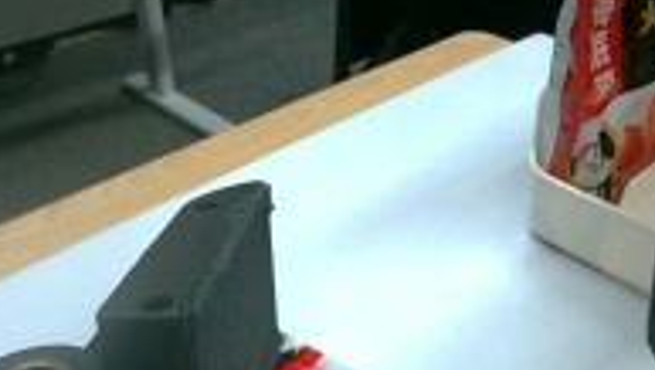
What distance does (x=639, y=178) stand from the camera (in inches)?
15.18

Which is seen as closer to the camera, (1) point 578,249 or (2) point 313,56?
(1) point 578,249

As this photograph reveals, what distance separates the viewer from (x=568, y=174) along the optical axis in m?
0.403

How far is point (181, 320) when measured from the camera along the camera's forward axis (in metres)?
0.074

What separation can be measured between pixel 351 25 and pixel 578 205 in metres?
1.276

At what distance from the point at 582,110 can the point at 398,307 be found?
0.143m

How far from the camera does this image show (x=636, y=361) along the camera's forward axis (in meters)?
0.351

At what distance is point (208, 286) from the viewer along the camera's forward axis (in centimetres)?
8.0

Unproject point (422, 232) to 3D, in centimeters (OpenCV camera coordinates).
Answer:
(5.8, 2.9, 44.6)

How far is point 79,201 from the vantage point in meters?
0.508

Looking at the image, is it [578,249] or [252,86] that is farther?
[252,86]

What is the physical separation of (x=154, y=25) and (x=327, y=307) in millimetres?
1622

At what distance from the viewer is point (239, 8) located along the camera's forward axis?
8.612 feet

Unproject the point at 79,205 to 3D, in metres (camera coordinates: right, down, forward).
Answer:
(-0.159, 0.015, 0.505)

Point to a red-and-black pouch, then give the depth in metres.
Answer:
(643, 32), 0.386 metres

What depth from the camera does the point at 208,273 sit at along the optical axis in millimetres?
82

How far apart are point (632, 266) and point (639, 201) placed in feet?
0.134

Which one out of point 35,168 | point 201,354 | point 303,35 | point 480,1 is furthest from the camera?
point 303,35
